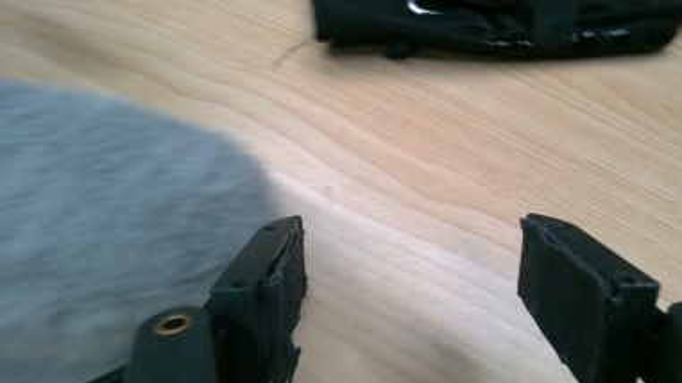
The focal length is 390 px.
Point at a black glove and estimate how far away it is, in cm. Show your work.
Position in the image: (498, 27)
Opposite edges: (317, 28), (675, 28)
Size in the image = 675 - 317 = 358 px
True size ≈ 19.2 cm
Depth = focal length · true size / size in the image = 390 · 19.2 / 358 = 20.9 cm
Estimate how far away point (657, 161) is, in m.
0.176
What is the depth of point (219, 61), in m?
0.204
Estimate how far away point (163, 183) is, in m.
0.156
